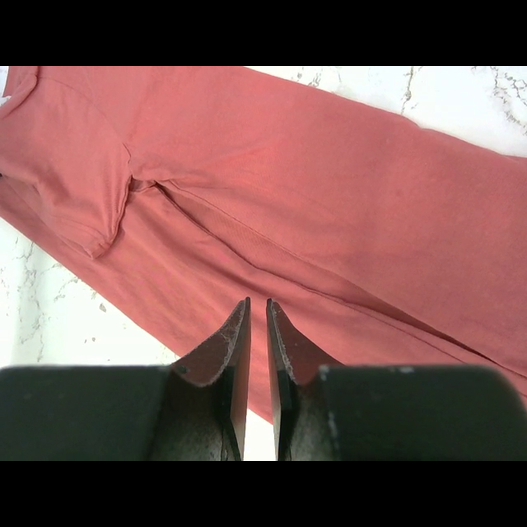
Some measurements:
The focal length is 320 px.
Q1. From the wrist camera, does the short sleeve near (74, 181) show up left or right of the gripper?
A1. left

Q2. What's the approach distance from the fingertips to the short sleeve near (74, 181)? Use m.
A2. 0.203

